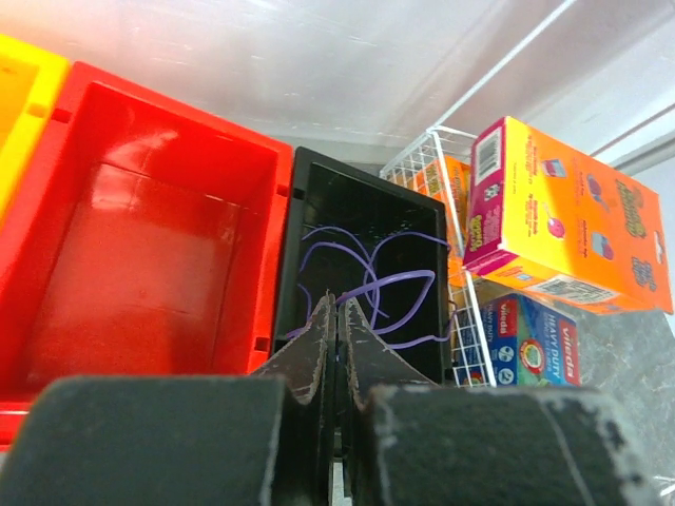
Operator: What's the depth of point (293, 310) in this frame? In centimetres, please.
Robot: 22.0 cm.
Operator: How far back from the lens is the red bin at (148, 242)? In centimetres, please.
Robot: I'd estimate 26.6 cm.
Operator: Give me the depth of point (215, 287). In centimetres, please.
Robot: About 27.8 cm from the camera.
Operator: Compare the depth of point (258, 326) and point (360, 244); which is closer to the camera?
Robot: Point (258, 326).
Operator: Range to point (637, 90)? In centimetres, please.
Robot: It's about 44.4 cm away.
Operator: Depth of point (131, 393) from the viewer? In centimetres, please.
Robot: I'd say 3.3 cm.
